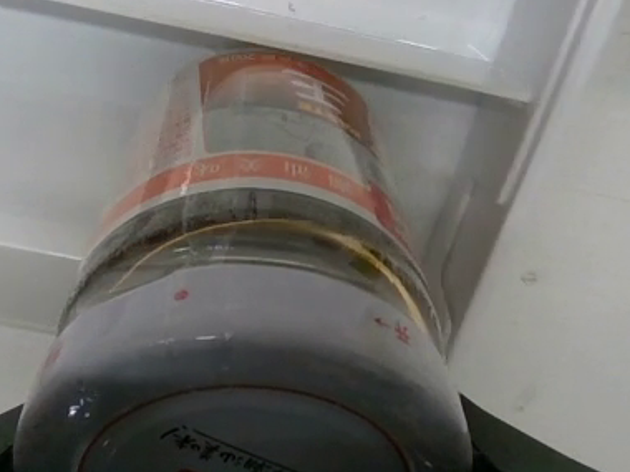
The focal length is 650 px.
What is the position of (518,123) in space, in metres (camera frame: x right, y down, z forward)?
(0.049, -0.027, 0.163)

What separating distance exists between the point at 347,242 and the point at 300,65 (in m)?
0.075

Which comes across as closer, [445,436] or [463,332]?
[445,436]

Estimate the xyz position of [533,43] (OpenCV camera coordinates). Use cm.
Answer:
(5.3, -4.6, 16.3)

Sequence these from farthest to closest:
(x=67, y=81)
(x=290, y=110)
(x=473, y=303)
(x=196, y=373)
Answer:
(x=473, y=303), (x=67, y=81), (x=290, y=110), (x=196, y=373)

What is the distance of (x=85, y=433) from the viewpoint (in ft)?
0.241

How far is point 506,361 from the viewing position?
0.744ft

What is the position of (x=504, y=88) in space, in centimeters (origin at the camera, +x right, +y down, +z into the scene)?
(4.7, -3.6, 16.7)

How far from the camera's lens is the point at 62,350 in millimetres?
77

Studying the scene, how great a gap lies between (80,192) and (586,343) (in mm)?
172

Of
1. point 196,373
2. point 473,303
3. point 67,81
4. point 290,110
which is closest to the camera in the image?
point 196,373

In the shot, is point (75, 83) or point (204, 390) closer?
point (204, 390)

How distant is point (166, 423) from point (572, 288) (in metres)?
0.173

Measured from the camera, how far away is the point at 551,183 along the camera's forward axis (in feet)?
0.644

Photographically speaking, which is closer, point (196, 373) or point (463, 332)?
point (196, 373)

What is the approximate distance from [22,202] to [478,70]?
13.1 centimetres

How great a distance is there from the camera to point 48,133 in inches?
6.96

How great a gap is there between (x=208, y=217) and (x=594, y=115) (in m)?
0.138

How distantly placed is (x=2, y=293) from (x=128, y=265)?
4.98 inches

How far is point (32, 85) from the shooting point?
171 mm

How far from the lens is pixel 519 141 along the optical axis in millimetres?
162

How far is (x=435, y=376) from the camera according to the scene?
81 millimetres

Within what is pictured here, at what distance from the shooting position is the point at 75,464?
77mm
